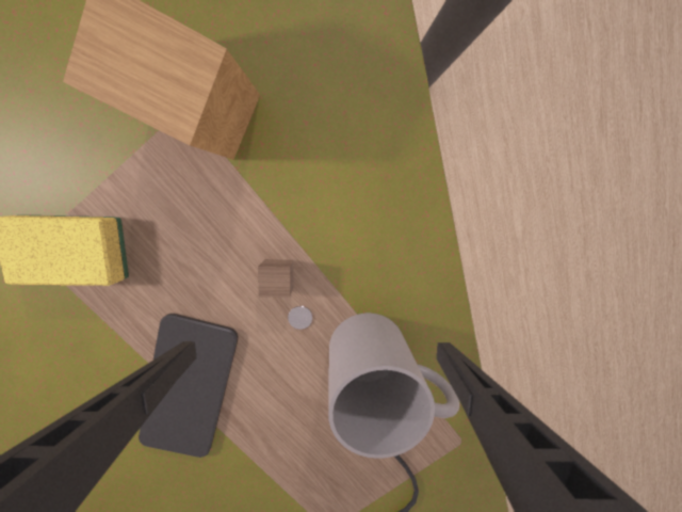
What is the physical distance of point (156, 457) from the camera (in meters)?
0.33

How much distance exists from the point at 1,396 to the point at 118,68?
365mm

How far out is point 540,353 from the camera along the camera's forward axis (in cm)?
105.9

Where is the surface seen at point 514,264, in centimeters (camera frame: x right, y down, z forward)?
(58.1, 2.7, 98.3)

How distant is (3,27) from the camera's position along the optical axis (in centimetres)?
23.6

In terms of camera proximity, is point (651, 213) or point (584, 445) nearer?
point (651, 213)

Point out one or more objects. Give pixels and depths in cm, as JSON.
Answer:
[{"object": "cube", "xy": [276, 277], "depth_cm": 25.9}, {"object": "sponge", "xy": [62, 250], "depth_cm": 24.9}, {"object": "phone", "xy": [194, 390], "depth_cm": 30.2}, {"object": "block", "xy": [162, 75], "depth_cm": 17.3}, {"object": "mug", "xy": [380, 397], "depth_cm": 28.5}, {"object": "coin", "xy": [299, 317], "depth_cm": 29.5}]

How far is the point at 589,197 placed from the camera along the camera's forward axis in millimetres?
944

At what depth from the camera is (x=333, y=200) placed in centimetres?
27.4

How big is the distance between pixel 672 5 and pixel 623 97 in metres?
0.26

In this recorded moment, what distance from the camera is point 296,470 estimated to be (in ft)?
1.11

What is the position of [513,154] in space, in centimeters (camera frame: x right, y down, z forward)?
(53.2, -31.5, 90.6)

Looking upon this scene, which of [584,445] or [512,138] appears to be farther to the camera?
[584,445]

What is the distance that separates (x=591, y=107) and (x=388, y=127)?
1005mm

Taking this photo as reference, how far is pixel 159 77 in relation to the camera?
0.567ft

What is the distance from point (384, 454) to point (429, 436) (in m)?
0.14

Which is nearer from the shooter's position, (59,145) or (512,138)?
(59,145)

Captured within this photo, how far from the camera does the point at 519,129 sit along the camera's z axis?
35.10 inches
